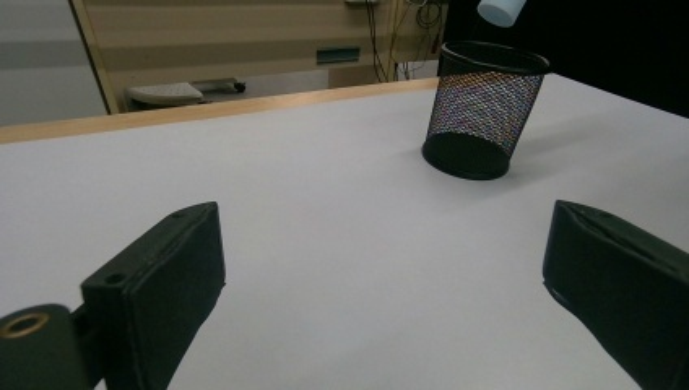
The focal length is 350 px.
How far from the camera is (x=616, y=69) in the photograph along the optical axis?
92.9 centimetres

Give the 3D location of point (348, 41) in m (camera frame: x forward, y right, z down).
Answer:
(1.511, 0.015, -0.661)

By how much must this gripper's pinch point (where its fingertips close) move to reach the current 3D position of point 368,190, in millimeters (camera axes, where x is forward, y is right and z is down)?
(173, 9, -11)

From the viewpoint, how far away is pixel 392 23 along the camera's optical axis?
60.42 inches

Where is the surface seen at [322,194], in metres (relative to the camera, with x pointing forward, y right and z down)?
(0.278, -0.018, -0.001)

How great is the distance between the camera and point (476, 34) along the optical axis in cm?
130.9

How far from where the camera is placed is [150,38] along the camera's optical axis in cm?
117.1

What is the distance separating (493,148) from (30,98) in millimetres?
1354

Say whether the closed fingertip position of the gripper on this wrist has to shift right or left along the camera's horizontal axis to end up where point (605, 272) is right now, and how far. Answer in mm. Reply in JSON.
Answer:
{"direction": "right", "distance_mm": 46}

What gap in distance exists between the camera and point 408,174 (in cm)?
31.1

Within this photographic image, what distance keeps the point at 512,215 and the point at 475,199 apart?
0.03 metres

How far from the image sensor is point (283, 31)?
54.08 inches

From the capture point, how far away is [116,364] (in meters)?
0.06

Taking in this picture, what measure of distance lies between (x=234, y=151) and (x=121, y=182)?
94mm

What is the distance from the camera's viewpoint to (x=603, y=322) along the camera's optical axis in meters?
0.08

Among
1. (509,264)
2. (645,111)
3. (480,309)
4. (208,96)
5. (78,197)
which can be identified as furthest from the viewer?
(208,96)

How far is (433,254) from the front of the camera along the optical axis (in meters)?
0.23

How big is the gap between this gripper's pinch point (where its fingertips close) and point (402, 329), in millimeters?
97

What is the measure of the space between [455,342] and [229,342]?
113mm

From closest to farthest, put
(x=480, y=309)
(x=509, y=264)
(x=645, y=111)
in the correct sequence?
(x=480, y=309)
(x=509, y=264)
(x=645, y=111)

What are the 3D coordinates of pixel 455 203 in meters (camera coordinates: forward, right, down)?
(0.281, 0.088, 0.007)

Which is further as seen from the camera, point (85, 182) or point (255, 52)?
point (255, 52)

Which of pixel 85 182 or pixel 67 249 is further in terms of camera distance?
pixel 85 182

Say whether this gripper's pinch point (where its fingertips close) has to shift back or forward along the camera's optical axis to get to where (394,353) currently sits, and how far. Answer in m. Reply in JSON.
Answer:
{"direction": "forward", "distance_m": 0.059}

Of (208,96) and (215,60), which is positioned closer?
(215,60)

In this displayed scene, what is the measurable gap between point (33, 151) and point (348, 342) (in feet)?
1.03

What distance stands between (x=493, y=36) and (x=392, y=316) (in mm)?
1346
